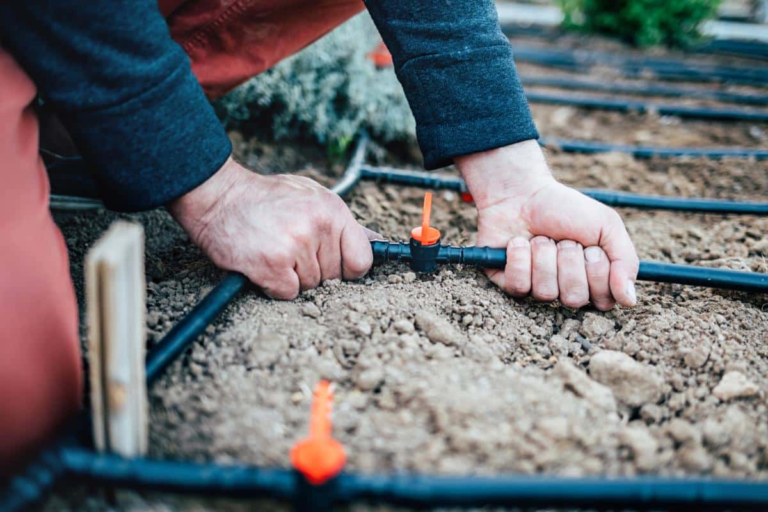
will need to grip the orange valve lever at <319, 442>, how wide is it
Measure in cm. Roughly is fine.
A gripper closing on the orange valve lever at <319, 442> needs an opening of about 3 centimetres.
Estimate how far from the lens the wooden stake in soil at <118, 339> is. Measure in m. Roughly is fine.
The distance from the camera to the wooden stake in soil at <118, 339> is 0.61 metres.
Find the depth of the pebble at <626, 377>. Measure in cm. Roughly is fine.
Looking through the camera, the pebble at <626, 377> is about 78 centimetres away.
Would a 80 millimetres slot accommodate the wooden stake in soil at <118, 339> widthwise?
Yes.
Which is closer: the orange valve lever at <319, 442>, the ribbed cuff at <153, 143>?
Between the ribbed cuff at <153, 143> and the orange valve lever at <319, 442>, the nearer to the camera turns out to be the orange valve lever.
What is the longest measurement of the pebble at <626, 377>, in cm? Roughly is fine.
The real-world length of the pebble at <626, 377> comes to approximately 7 centimetres.
